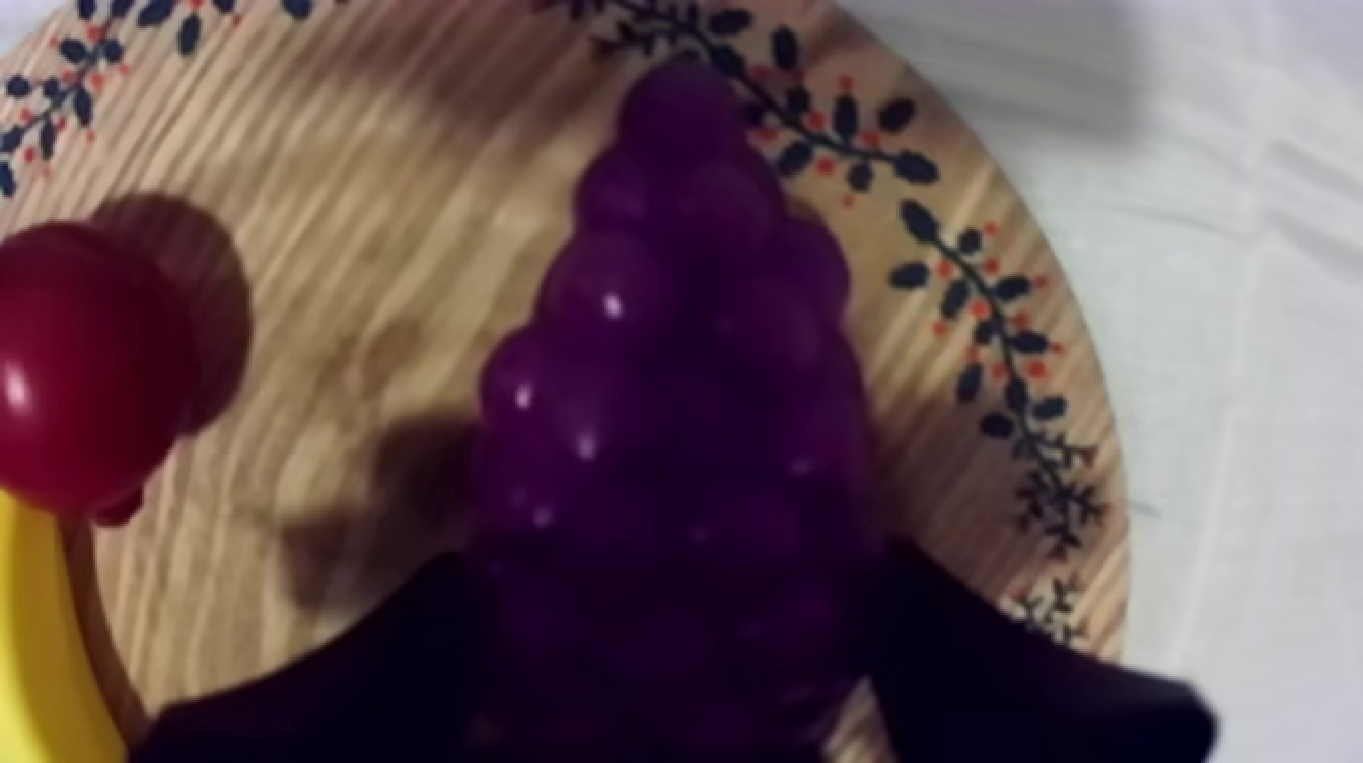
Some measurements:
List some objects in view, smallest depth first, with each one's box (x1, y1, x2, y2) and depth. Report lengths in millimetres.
red plastic fruit: [0, 223, 199, 519], 90 mm
round wooden plate: [0, 0, 1128, 737], 124 mm

